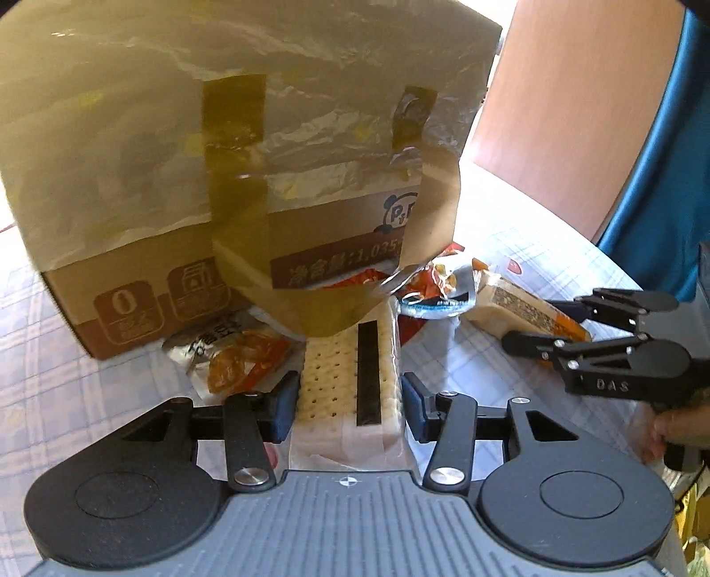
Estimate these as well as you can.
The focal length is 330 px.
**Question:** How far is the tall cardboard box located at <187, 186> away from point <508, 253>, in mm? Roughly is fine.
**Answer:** ~301mm

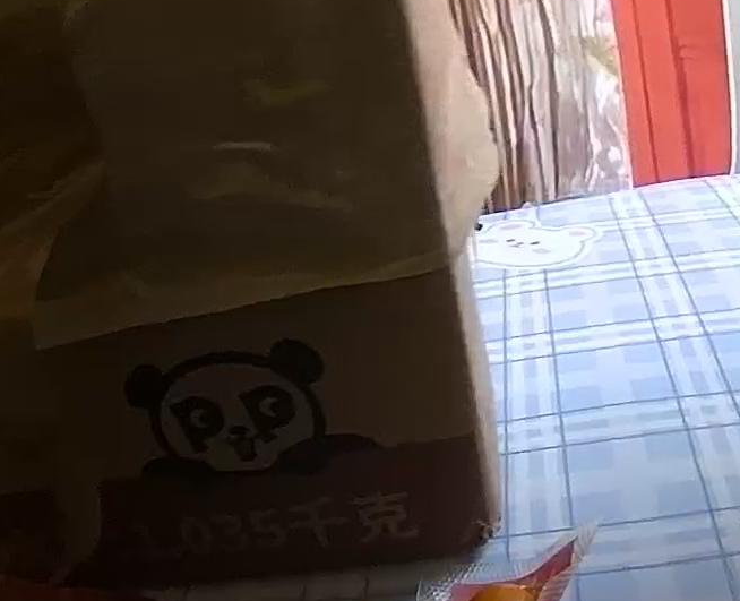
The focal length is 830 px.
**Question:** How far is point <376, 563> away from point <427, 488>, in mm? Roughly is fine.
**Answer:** ~26mm

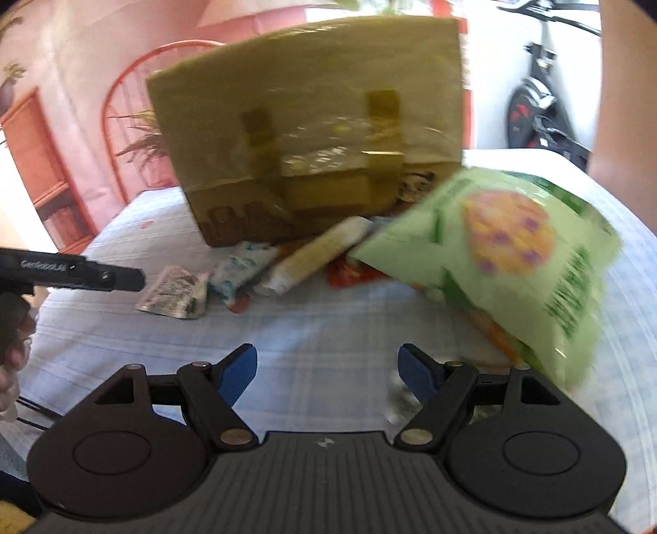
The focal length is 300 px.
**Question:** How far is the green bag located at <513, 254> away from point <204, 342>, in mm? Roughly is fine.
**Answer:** ~231mm

